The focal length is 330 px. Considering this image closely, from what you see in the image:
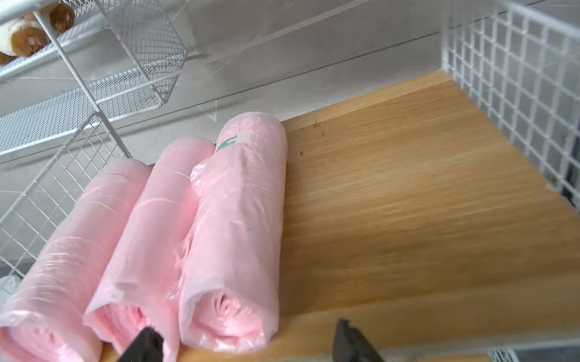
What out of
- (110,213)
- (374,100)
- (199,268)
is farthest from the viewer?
(374,100)

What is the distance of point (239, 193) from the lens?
0.160 m

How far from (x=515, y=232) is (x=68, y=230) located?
0.236 m

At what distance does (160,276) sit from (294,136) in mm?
156

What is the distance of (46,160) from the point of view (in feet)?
1.714

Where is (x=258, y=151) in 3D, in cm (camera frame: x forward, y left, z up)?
(19.0, 1.9, 1.7)

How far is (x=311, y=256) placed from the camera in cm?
18.5

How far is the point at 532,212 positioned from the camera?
0.165 metres

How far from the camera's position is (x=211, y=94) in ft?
1.391

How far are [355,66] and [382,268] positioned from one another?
285mm

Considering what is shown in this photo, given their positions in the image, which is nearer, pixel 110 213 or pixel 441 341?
pixel 441 341

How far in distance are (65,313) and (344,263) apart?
0.458 feet

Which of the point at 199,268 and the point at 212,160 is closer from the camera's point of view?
the point at 199,268

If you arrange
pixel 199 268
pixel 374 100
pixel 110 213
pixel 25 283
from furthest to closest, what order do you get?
pixel 374 100
pixel 110 213
pixel 25 283
pixel 199 268

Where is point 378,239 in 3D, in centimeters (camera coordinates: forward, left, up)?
(18.0, -4.5, -2.8)

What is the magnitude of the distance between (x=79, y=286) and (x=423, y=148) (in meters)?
0.212

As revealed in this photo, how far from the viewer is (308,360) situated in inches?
5.95

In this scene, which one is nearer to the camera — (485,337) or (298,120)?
(485,337)

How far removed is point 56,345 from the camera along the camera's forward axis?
16.8 centimetres

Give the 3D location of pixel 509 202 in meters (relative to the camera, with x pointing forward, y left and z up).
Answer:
(0.172, -0.105, -0.009)

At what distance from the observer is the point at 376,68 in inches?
15.59

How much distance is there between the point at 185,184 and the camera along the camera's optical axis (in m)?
0.193

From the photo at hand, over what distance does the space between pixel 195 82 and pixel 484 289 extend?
14.74 inches
